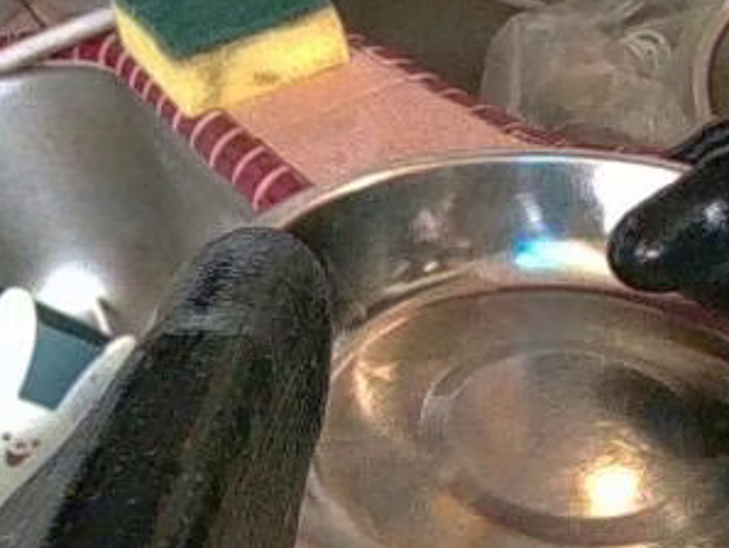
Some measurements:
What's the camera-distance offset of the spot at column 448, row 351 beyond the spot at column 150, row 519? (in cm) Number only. 16.4
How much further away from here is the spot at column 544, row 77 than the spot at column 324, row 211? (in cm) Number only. 28.9
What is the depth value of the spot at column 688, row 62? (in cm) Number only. 55.2
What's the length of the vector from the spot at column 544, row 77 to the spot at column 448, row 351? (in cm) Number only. 32.6
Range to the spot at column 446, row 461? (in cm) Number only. 19.7
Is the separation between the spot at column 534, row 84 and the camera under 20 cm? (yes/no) no
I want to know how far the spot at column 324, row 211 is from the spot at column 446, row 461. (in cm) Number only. 6.7
